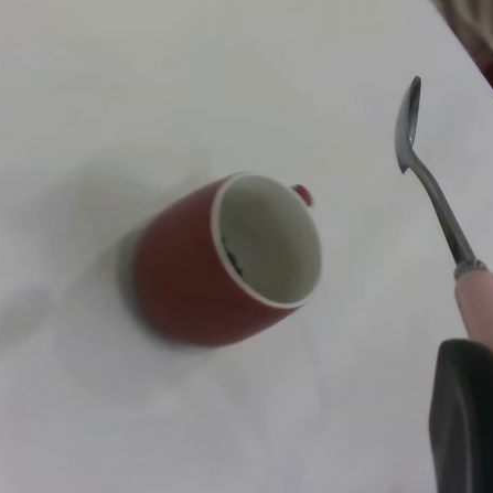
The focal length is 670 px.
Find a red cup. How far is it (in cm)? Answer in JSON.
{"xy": [234, 289], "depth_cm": 34.1}
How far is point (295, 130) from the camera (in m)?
0.558
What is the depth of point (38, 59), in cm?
42.3
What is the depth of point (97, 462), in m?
0.361
